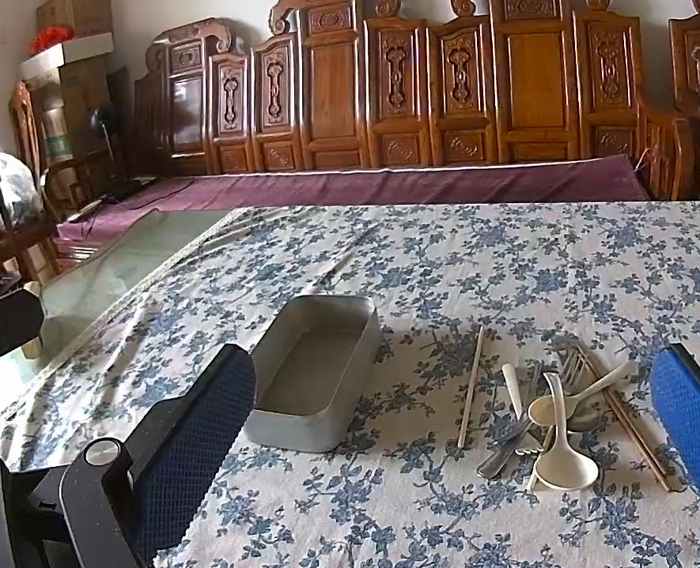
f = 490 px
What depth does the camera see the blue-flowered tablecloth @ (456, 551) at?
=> 34.0 centimeters
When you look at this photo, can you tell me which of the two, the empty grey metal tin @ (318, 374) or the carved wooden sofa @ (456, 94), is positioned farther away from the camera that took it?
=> the carved wooden sofa
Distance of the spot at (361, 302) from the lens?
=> 59.7 centimeters
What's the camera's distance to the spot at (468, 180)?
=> 134.7 centimeters
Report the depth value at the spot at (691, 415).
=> 8.3 centimeters
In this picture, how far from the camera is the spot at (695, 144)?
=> 93.9 centimeters
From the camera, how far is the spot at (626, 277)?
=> 59.9 centimeters
